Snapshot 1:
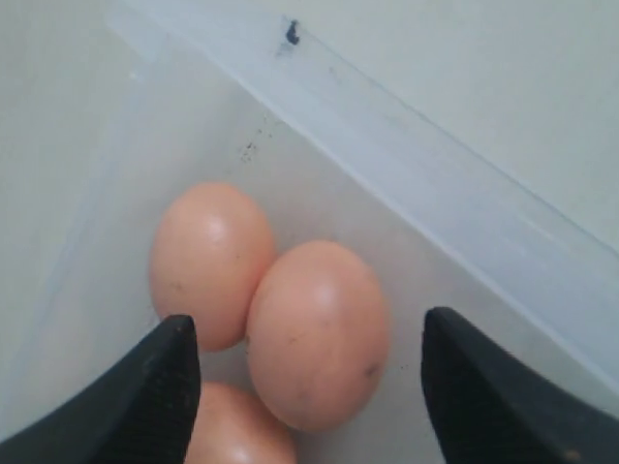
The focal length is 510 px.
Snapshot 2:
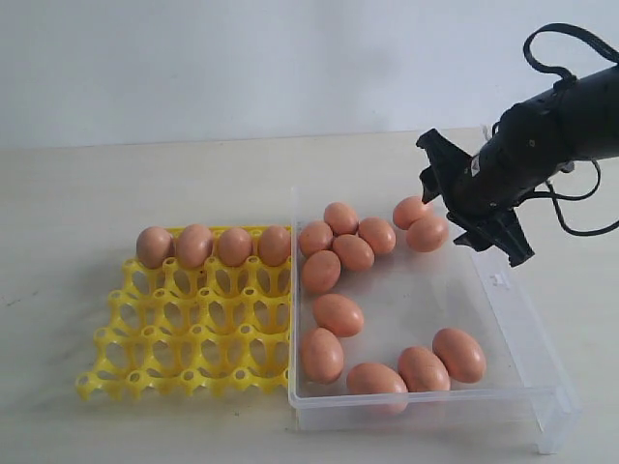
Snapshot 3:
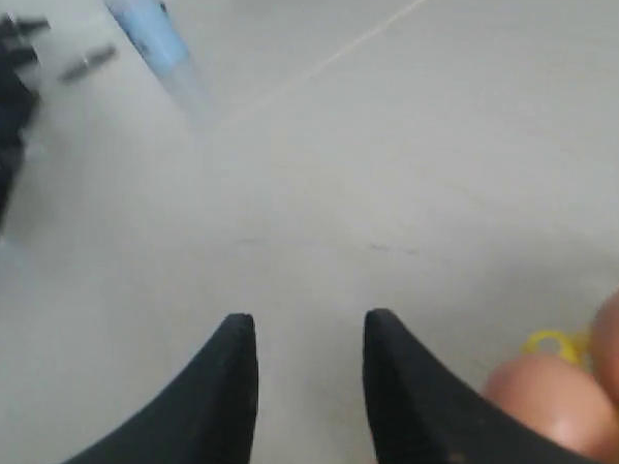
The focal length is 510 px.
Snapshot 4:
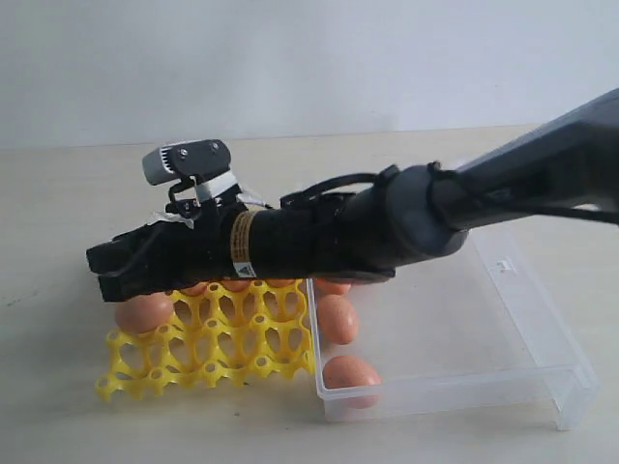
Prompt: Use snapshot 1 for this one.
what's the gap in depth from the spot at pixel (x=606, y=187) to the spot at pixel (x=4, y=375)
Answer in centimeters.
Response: 16.5

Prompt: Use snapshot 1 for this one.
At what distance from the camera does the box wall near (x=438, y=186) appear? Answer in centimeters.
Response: 16.9

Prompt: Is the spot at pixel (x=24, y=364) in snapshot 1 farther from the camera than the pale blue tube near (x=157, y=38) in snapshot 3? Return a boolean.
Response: False

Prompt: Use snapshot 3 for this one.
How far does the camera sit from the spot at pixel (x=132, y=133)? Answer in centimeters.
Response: 77.4

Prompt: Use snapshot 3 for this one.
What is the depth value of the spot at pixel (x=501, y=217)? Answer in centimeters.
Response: 32.4

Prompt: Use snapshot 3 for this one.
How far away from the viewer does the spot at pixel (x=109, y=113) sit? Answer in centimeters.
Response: 92.6

